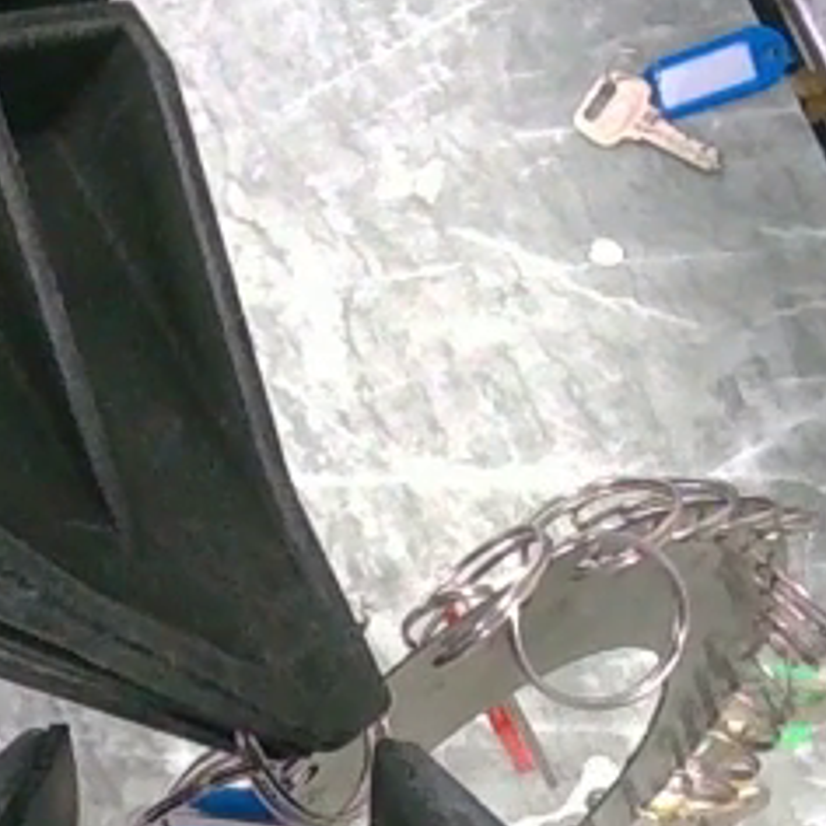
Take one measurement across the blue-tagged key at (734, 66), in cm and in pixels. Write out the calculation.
Real size: about 4.5 cm
Edge pixels: (656, 96), (790, 45)
Apparent size = sqrt((790 - 656)^2 + (96 - 45)^2) = 143 px
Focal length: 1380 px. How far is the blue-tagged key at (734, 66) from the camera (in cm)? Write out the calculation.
Distance = focal length * real size / apparent size = 1380 * 4.5 / 143 = 43.4 cm
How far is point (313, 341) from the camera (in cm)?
48.8
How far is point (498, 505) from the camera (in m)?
0.447
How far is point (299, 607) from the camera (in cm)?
14.7
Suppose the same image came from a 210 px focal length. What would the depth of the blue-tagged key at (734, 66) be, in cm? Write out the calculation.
Distance = focal length * real size / apparent size = 210 * 4.5 / 143 = 6.6 cm
